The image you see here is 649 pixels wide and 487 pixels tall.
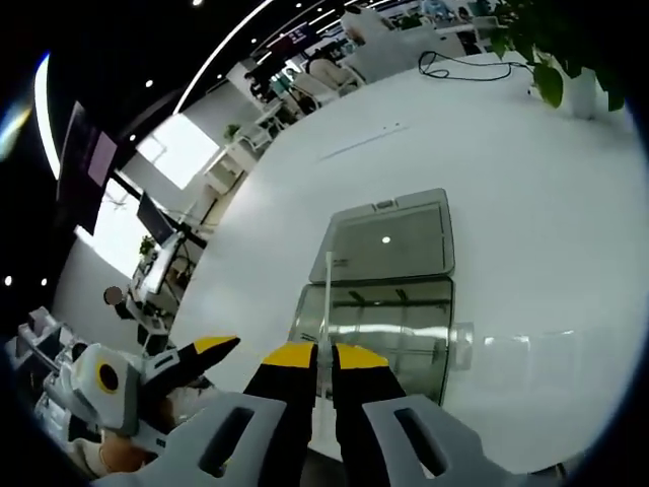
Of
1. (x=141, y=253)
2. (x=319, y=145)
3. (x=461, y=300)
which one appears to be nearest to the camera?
(x=461, y=300)

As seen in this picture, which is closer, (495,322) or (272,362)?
(272,362)

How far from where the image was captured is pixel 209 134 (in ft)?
14.458

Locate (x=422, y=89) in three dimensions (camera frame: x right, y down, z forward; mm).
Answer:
(298, -485, 474)

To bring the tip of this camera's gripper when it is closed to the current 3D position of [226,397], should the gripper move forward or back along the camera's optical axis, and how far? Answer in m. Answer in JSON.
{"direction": "back", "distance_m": 0.072}

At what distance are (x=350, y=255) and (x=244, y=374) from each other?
0.831 ft

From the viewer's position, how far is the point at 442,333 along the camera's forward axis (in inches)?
6.72

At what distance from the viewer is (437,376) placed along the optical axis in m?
0.150

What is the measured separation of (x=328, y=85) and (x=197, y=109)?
15.662ft

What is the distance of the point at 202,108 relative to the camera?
415.1 cm

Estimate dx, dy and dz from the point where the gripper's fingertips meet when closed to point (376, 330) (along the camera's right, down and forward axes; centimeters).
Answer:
(5.1, 2.7, 8.9)

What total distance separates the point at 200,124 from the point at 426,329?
619.6 cm

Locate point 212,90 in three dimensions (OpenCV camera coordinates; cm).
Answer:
(-320.9, -448.2, 424.0)

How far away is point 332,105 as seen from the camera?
88.0cm

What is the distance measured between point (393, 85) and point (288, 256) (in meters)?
0.756

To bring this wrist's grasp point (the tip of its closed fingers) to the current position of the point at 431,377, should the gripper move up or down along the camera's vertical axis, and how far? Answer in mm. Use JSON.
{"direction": "down", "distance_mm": 57}

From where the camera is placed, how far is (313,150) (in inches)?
24.32

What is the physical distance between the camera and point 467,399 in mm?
120

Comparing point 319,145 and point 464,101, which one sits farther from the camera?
point 319,145

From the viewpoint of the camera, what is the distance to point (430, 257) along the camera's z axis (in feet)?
0.636

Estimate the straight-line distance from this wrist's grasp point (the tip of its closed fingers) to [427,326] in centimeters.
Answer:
11.4

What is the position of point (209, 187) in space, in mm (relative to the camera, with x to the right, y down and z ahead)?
(-2813, -1483, 4523)

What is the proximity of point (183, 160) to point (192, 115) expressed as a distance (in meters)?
1.381

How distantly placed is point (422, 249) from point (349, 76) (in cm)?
212.2

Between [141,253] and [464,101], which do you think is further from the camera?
[141,253]

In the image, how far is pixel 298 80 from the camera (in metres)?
1.611

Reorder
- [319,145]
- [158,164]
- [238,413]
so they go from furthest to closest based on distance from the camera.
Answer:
[158,164]
[319,145]
[238,413]
